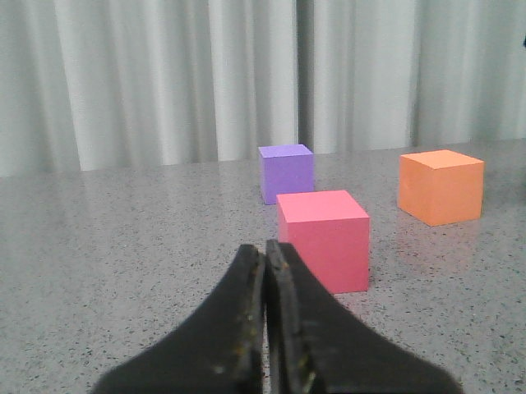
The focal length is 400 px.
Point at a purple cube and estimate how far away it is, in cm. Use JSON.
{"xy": [285, 164], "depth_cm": 48.0}
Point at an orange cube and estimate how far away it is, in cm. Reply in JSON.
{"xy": [440, 185], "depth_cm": 40.2}
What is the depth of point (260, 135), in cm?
74.1
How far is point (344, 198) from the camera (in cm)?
32.7
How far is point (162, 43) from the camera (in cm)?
64.4
